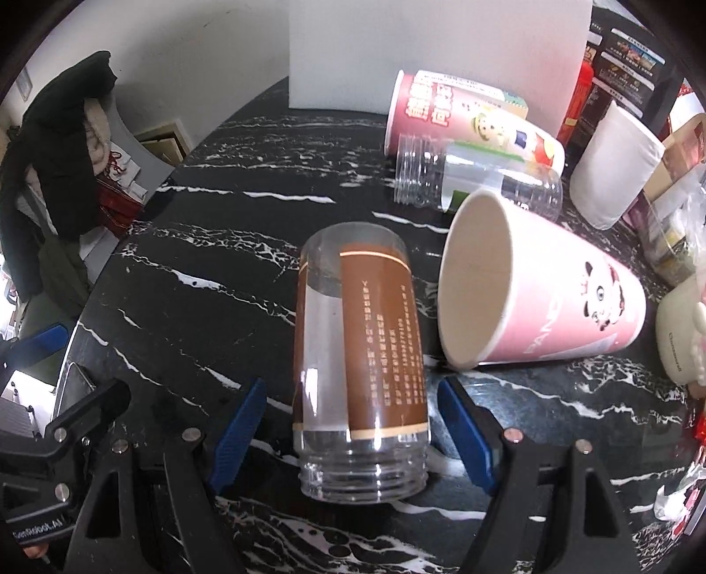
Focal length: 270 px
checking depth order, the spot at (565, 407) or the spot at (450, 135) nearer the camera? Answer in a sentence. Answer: The spot at (565, 407) is the nearer one.
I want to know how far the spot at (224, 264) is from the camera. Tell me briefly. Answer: About 7.7 inches.
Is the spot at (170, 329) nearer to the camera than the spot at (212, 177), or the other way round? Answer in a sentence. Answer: The spot at (170, 329) is nearer.
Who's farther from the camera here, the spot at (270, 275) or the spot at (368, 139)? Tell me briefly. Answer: the spot at (368, 139)
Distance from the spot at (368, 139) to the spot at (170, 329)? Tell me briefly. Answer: About 10.6 inches.
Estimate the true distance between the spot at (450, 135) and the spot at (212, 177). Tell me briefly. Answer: Approximately 9.7 inches.
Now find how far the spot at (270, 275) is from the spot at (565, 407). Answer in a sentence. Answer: I get 9.1 inches.
